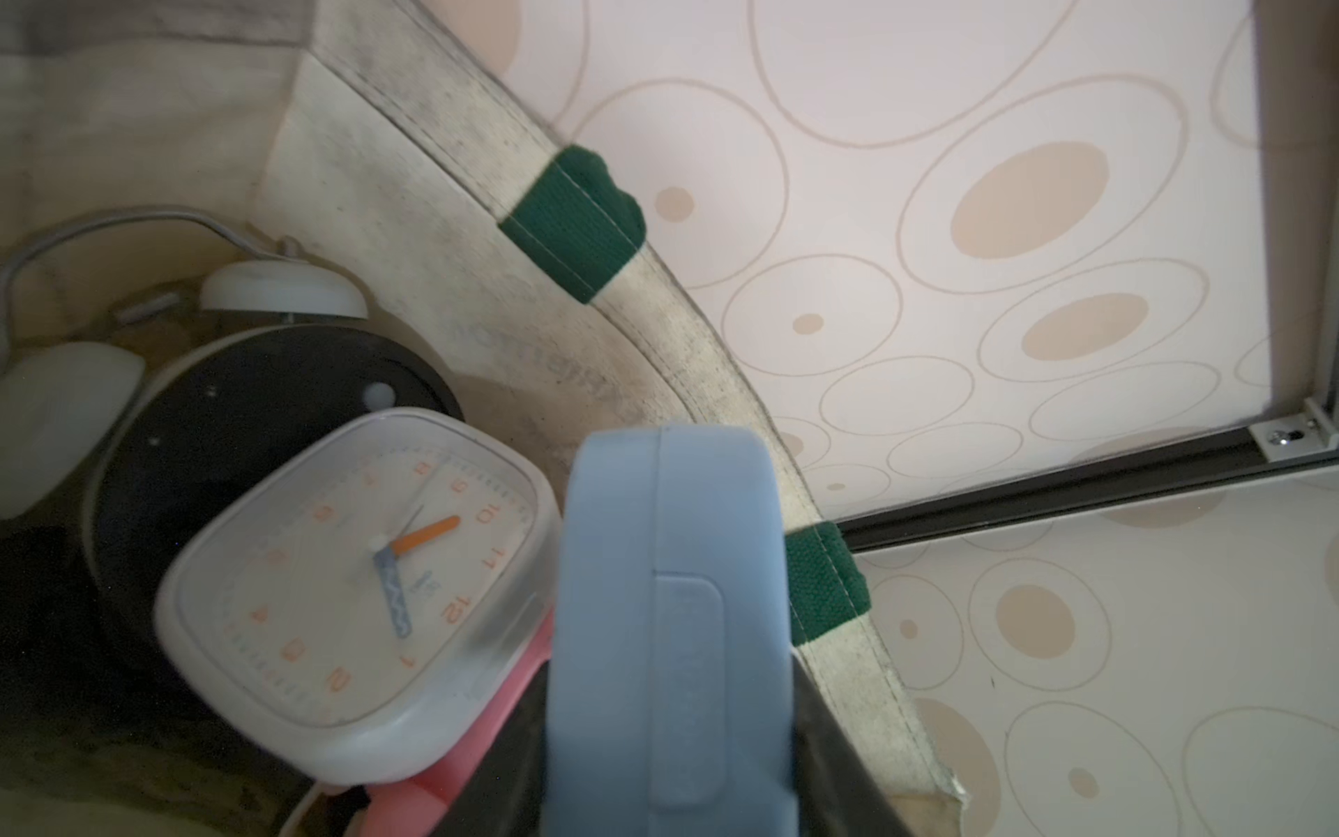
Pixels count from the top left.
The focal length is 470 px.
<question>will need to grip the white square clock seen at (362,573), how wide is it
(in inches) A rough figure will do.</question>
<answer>About 4in across.</answer>
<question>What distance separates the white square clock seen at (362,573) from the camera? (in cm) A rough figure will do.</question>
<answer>Its depth is about 13cm.</answer>
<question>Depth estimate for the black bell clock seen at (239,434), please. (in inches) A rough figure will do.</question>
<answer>It's 6in away.</answer>
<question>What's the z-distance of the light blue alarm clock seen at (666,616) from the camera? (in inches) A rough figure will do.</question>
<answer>Estimated at 3in.</answer>
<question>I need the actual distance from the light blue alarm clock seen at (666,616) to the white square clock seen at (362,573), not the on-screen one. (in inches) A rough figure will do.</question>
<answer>Estimated: 4in.</answer>
